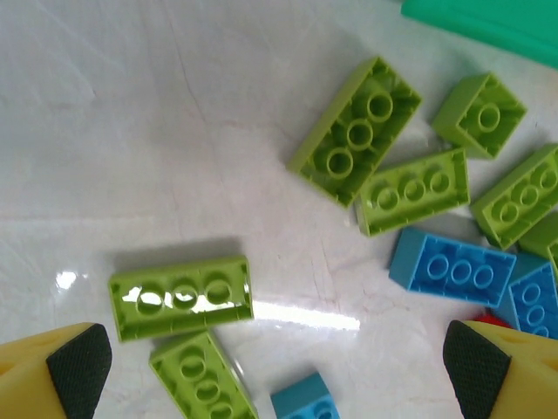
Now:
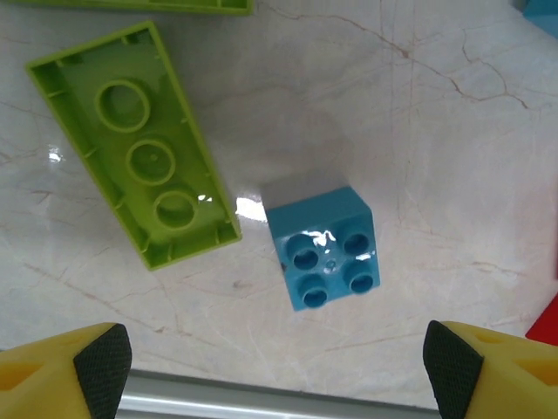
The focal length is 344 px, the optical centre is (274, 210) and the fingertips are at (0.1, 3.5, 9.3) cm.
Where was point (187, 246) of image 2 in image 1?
out of view
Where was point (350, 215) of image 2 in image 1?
[319, 398]
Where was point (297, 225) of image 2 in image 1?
[291, 408]
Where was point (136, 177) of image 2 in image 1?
[199, 401]
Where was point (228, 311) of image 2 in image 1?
out of view
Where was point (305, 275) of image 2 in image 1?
out of view
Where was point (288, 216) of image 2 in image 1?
[284, 400]
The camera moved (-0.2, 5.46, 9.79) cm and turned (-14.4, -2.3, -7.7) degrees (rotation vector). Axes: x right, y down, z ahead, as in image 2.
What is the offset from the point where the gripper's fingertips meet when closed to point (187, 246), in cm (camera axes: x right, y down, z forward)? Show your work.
In image 1: out of view, so can't triangulate
Estimated depth ≈ 11.2 cm
Right of the camera = (x - centre x) * depth / focal length = (187 - 274) * 11.2 / 344 = -2.8 cm
Down from the camera = (y - centre y) * depth / focal length = (246 - 210) * 11.2 / 344 = 1.2 cm
Offset = (right, down, depth) - fingertips = (-2.8, 1.2, 11.2) - (0.1, 3.5, 9.3) = (-2.9, -2.3, 1.9) cm
Between the fingers? no
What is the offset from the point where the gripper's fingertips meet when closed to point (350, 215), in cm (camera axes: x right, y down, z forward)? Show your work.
In image 1: (319, 398)
Lens distortion: small
With the camera's turn undone = (319, 398) rotated by (14.4, 2.3, 7.7) degrees = (310, 303)
Parallax in y = 303 - 215 = 88 px
Pixels from centre = 303 - 210 = 93 px
Depth = (focal length * move down - pixels from centre * move ahead) / parallax = (344 * 5.46 - 93 * 9.79) / 88 = (1878.24 - 910.47) / 88 = 967.77 / 88 = 11.0 cm
Right of the camera = (x - centre x) * depth / focal length = (350 - 274) * 11.0 / 344 = 2.4 cm
Down from the camera = (y - centre y) * depth / focal length = (215 - 210) * 11.0 / 344 = 0.2 cm
Offset = (right, down, depth) - fingertips = (2.4, 0.2, 11.0) - (0.1, 3.5, 9.3) = (2.3, -3.3, 1.7) cm
Between the fingers? no
